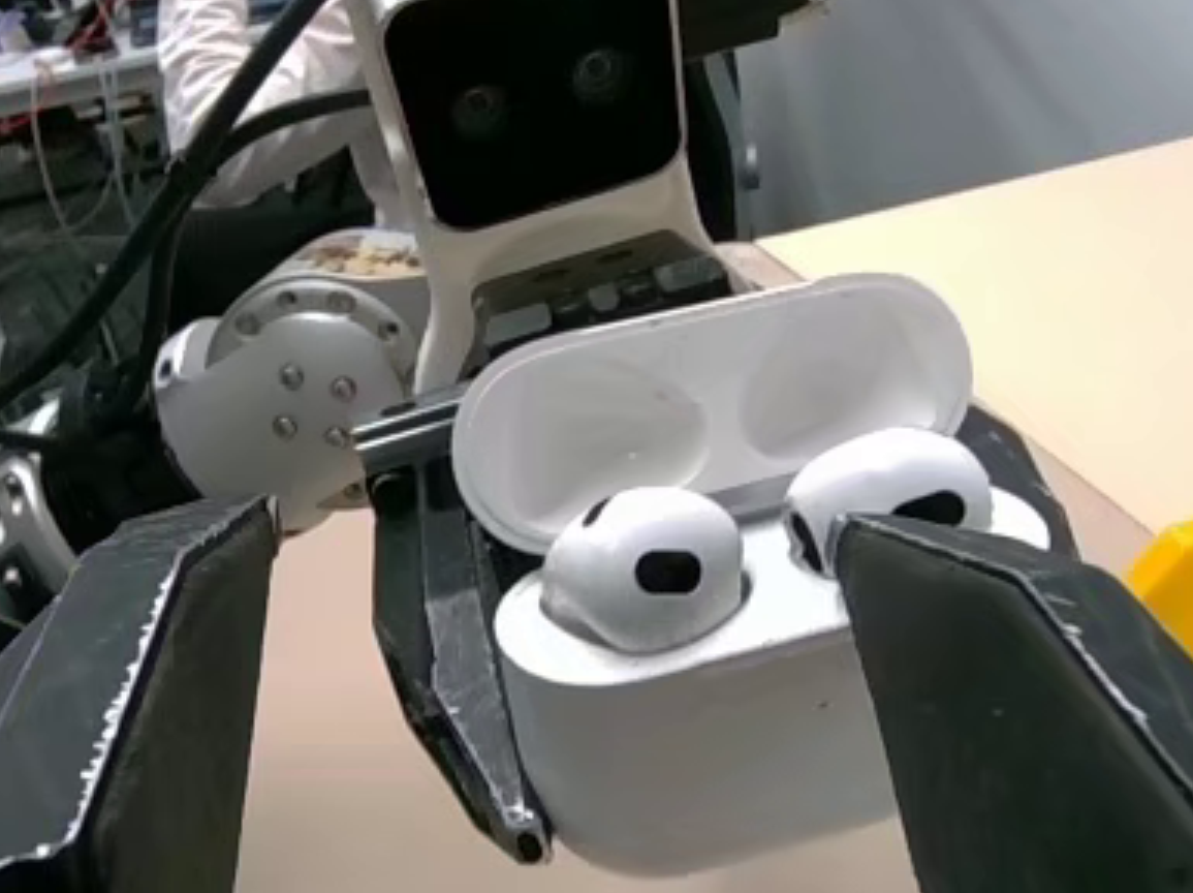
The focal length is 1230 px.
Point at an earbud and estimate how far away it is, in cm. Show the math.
Pixel: (646, 578)
Opposite edges: (543, 572), (742, 572)
Apparent span = 742 - 543 = 199 px
Actual span ~ 1.9 cm
Distance = focal length * actual span / apparent span = 1230 * 1.9 / 199 = 11.7 cm
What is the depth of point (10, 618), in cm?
30.7
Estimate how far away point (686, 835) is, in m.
0.12
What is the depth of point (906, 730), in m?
0.09
